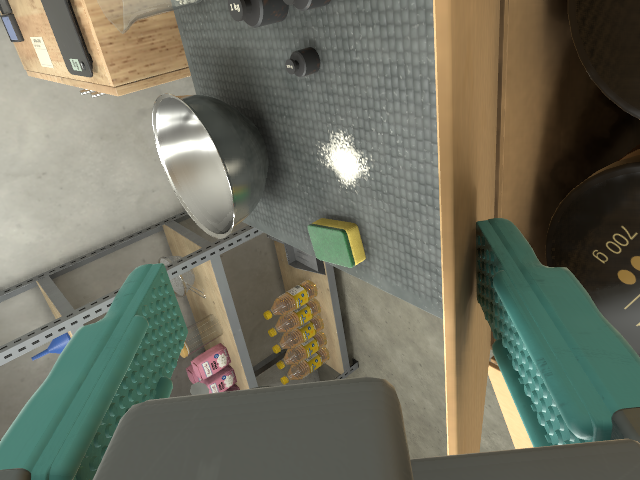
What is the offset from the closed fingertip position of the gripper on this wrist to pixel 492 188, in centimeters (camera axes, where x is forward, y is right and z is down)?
(8.1, 8.2, -3.7)

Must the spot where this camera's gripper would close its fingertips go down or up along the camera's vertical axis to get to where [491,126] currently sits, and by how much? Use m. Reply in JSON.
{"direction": "up", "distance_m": 0.059}

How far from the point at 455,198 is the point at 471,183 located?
1.38 inches

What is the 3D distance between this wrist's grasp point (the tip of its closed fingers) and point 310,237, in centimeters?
67.4

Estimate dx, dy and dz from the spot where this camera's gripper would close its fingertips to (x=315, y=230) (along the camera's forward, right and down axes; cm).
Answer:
(65.2, -0.8, -2.8)

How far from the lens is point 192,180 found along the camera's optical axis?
0.977m

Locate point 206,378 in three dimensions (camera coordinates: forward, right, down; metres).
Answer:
(2.112, -0.480, 0.585)

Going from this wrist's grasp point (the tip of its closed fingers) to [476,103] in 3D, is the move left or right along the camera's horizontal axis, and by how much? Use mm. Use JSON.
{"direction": "right", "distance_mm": 42}

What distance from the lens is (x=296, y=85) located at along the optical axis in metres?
0.739

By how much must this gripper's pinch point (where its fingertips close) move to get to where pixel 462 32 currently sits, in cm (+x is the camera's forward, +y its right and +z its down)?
(-5.7, 2.8, -5.4)

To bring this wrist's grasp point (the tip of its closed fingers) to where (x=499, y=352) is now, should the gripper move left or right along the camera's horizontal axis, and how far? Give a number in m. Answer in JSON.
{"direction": "right", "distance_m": 0.046}

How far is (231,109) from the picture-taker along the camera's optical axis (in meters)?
0.816

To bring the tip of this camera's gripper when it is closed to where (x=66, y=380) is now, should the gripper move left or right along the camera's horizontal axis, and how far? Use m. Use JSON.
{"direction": "left", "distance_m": 0.057}

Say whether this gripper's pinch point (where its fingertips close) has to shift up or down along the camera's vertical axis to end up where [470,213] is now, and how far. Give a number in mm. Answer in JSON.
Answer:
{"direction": "up", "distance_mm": 20}

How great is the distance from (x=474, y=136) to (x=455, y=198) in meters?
0.041

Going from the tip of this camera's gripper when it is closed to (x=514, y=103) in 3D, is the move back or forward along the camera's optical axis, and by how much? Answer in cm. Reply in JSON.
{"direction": "forward", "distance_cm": 8.9}

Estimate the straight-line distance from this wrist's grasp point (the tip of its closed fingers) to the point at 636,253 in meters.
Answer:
0.179

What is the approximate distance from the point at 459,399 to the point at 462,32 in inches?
3.66

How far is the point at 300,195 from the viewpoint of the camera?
2.826 feet

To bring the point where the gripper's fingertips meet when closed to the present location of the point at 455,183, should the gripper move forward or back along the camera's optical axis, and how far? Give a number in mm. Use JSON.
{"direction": "back", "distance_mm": 55}
